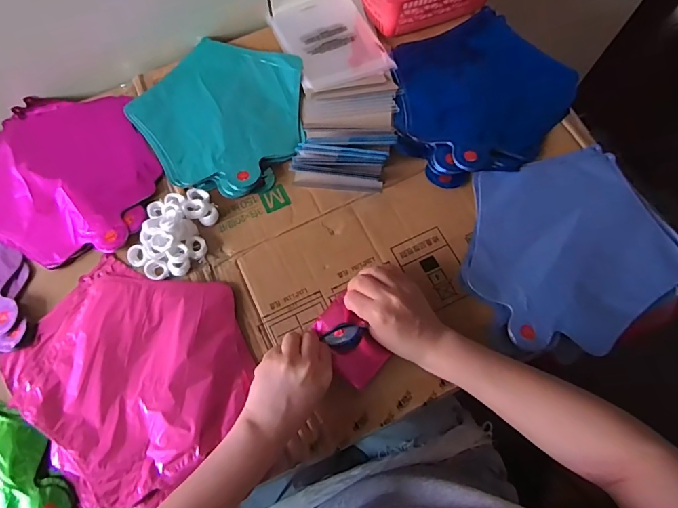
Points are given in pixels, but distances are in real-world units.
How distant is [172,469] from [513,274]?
0.423 m

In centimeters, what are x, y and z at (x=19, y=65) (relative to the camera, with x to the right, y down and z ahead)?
(-42.8, -25.2, 53.3)

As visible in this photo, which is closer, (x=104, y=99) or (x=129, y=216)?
(x=129, y=216)

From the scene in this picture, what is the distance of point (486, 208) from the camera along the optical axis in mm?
522

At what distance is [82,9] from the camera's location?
547 mm

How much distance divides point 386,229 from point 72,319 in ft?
1.262

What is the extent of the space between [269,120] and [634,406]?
71.53 inches

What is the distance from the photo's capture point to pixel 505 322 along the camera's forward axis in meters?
0.481

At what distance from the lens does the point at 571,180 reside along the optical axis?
1.782 ft

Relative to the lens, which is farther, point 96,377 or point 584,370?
point 584,370

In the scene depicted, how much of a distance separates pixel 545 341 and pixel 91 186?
1.898 feet

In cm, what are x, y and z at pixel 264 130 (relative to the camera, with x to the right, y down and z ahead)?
(-10.0, -16.5, 55.3)

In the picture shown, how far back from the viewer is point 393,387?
461 mm

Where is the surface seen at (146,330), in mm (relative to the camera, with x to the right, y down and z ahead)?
(-219, 87, 461)

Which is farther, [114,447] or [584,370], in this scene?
[584,370]

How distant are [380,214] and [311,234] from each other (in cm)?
9.0

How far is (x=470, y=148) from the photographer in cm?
53.6

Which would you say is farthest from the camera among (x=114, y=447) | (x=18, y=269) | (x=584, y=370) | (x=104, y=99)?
(x=584, y=370)

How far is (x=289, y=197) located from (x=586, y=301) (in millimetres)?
364

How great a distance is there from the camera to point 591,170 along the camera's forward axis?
55.1 cm

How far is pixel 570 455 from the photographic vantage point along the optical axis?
40.0 cm

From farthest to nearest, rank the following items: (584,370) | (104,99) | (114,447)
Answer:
(584,370) > (104,99) > (114,447)

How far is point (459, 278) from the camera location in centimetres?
50.1
